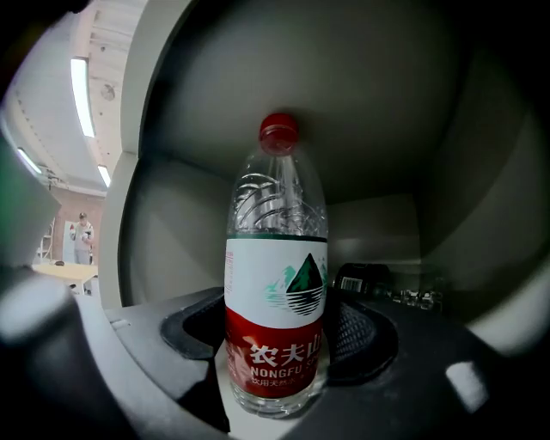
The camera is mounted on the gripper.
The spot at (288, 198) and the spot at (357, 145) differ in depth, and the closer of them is the spot at (288, 198).
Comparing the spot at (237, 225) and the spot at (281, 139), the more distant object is the spot at (281, 139).
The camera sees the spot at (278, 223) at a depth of 6.0 centimeters.
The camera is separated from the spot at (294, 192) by 6.8 centimeters.
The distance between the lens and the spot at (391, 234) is 23.5 centimeters.
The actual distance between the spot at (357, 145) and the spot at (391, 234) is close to 23.7 centimeters.
